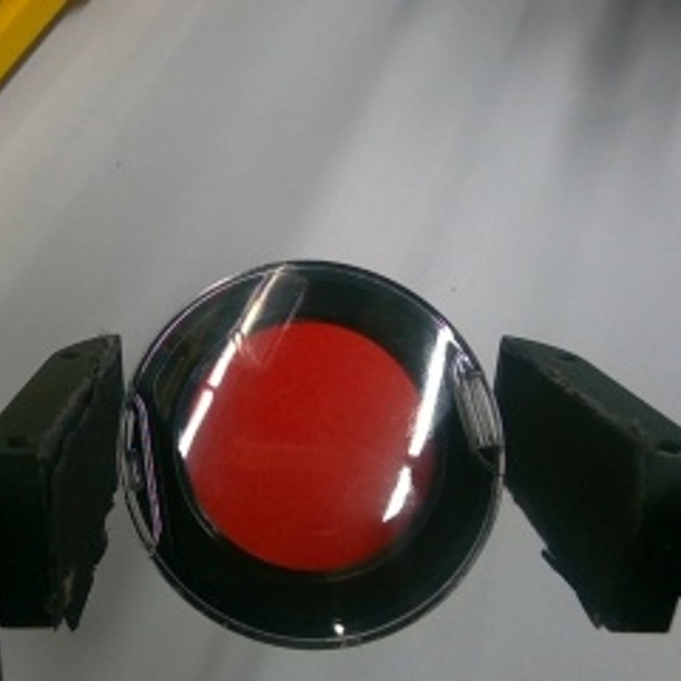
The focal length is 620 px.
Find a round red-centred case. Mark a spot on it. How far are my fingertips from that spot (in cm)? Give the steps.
Where the fingertips would meet: at (308, 381), depth ~ 11.4 cm
Round red-centred case: at (307, 452), depth ~ 8.5 cm
Forward = object depth - fingertip depth = 8.5 - 11.4 = -2.9 cm
Right of the fingertips ~ -0.2 cm
Down from the fingertips ~ 0.8 cm
Total distance = sqrt(forward**2 + right**2 + down**2) = sqrt((-2.9)**2 + (-0.2)**2 + 0.8**2) = 3.0 cm
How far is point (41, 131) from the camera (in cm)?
23.3
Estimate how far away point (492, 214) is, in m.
0.23
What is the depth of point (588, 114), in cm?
25.2
